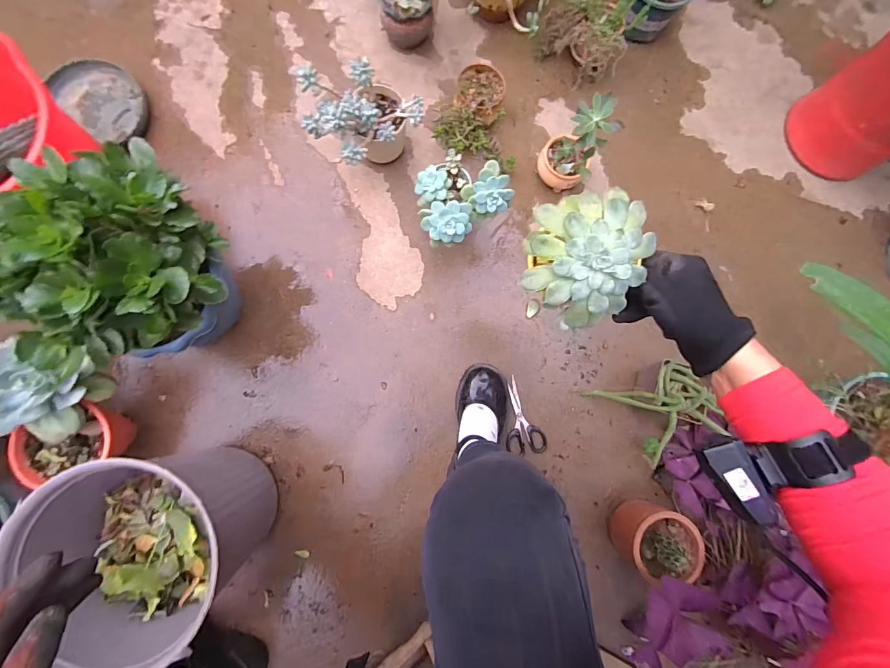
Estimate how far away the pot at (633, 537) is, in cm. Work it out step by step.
Endpoints: (609, 538), (703, 538)
True span ≈ 16.7 cm
Span in pixels = 703 − 609 = 94 px
Focal length ≈ 380 px
Distance = focal length × true span / span in pixels = 380 × 16.7 / 94 = 67.5 cm
